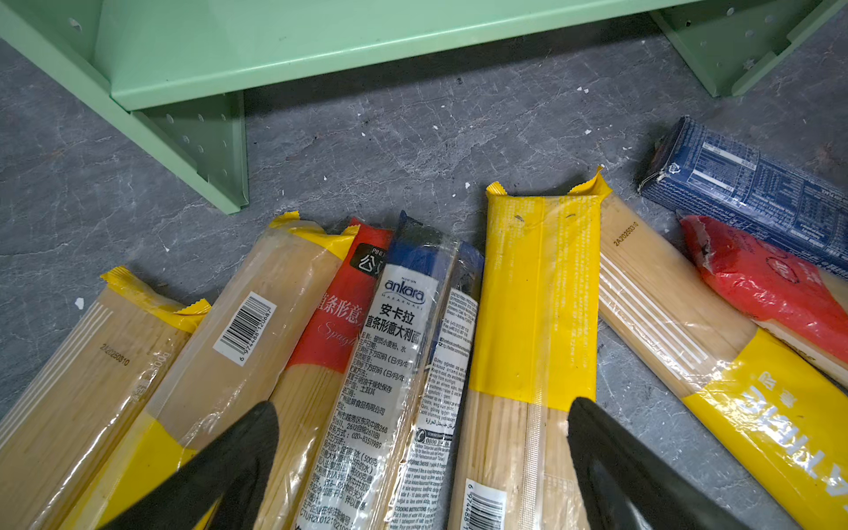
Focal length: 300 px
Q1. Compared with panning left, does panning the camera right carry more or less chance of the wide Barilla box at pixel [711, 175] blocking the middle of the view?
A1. more

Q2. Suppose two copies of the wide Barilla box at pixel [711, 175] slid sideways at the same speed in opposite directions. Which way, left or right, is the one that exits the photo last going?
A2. left

